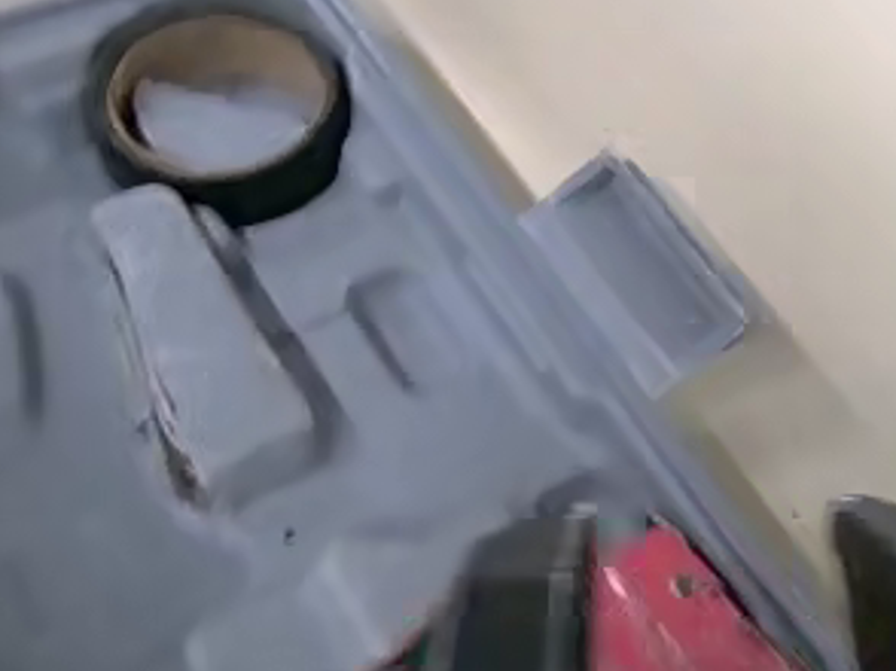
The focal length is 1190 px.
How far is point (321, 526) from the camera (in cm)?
17.3
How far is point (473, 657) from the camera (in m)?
0.073
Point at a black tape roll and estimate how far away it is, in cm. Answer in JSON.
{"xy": [175, 44], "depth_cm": 20.7}
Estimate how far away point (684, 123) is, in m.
0.237
